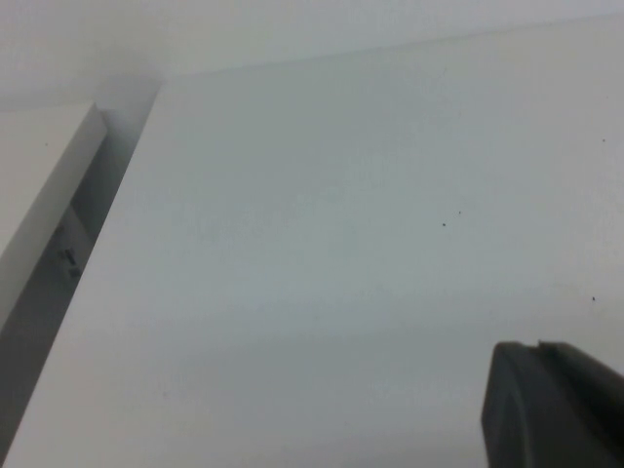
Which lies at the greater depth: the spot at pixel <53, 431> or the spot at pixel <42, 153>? spot at pixel <42, 153>
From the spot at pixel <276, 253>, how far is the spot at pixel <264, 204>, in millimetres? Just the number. 53
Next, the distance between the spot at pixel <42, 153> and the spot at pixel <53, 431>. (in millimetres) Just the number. 299
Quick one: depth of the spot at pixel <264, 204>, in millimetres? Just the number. 401
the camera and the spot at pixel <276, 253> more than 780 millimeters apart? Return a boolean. false
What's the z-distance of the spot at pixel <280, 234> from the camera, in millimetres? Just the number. 373
